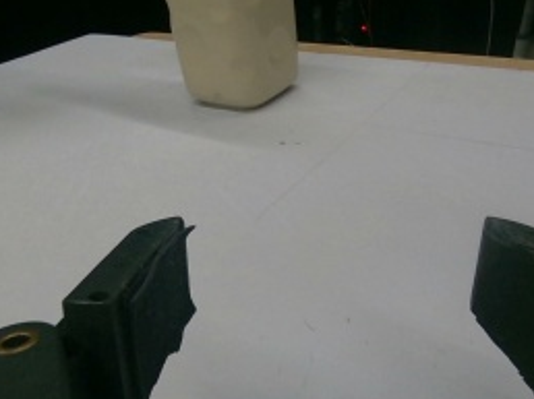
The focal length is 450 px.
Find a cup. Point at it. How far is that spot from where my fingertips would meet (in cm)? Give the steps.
Where the fingertips would meet: at (330, 270), depth ≈ 11.2 cm
Cup: at (232, 42), depth ≈ 32.7 cm
Forward = object depth - fingertip depth = 32.7 - 11.2 = 21.5 cm
Right of the fingertips ≈ -5.4 cm
Down from the fingertips ≈ -15.0 cm
Straight-line distance = √(forward² + right² + down²) = √(21.5² + (-5.4)² + (-15.0)²) = 26.8 cm
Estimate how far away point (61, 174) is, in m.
0.306
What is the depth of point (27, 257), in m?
0.235
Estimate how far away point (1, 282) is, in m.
0.221
